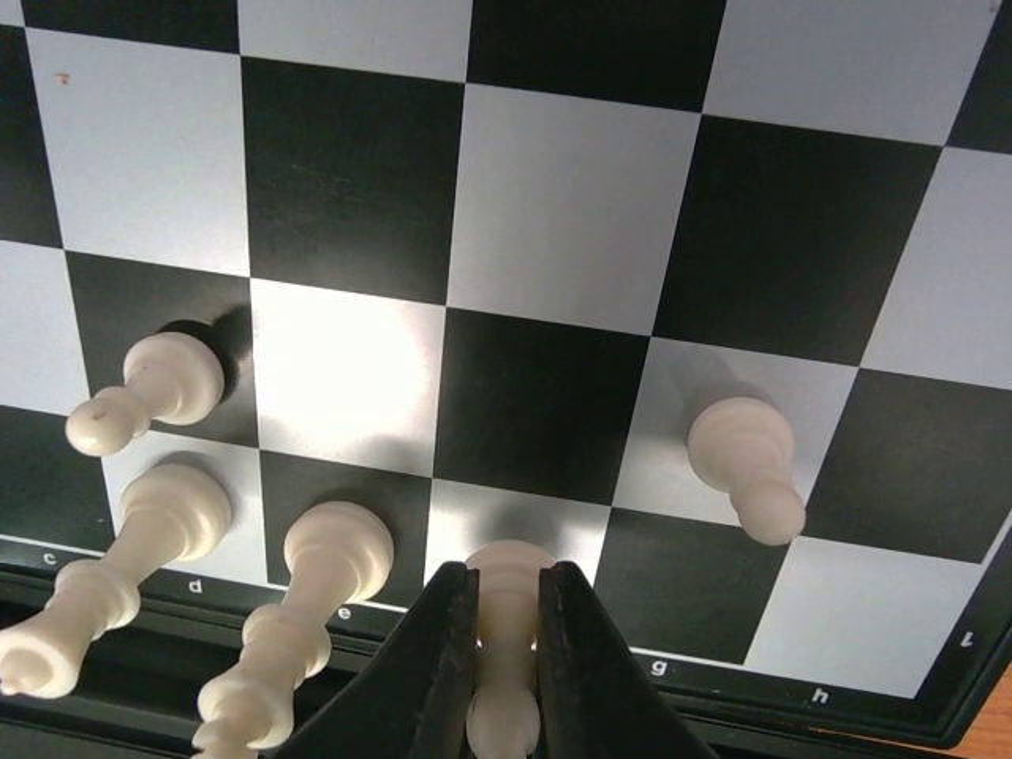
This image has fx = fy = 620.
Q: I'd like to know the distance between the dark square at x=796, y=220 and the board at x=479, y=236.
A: Approximately 4.4 cm
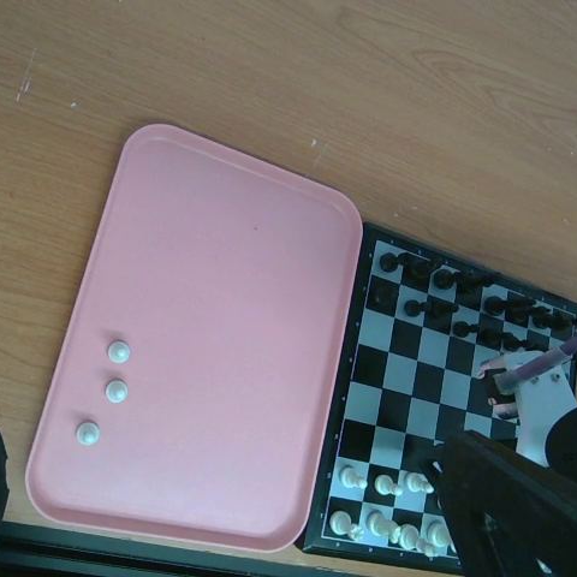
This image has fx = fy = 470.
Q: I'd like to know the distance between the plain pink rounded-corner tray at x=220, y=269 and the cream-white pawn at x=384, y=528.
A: Approximately 24.7 cm
